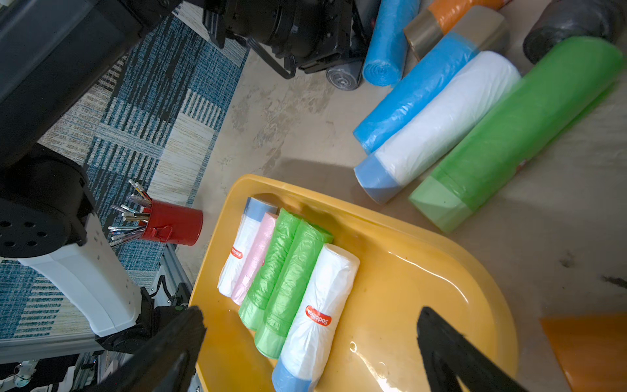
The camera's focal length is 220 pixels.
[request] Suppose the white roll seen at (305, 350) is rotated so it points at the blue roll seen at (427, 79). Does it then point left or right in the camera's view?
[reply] Right.
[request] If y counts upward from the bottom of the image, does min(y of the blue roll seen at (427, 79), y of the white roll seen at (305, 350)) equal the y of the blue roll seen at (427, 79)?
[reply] No.
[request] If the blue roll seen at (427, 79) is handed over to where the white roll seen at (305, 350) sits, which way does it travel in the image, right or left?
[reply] Left.
